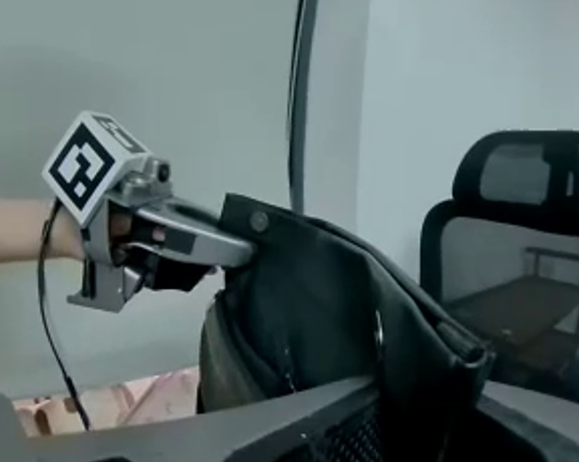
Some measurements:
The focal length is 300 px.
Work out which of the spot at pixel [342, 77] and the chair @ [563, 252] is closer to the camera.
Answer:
The chair @ [563, 252]
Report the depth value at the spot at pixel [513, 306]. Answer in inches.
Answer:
17.0 inches
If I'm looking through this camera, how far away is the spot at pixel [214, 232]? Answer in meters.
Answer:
0.289 meters
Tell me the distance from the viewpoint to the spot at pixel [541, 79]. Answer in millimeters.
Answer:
978 millimeters
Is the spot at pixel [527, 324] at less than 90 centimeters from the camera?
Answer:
Yes
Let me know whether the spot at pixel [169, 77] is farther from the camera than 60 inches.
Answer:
No
